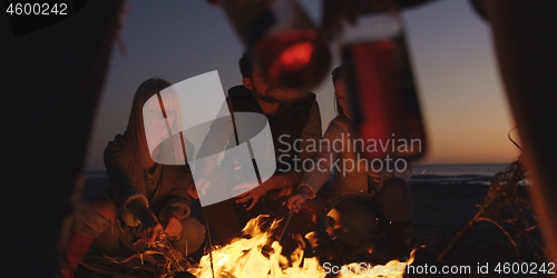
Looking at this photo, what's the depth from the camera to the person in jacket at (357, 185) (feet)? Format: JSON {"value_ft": 6.4}
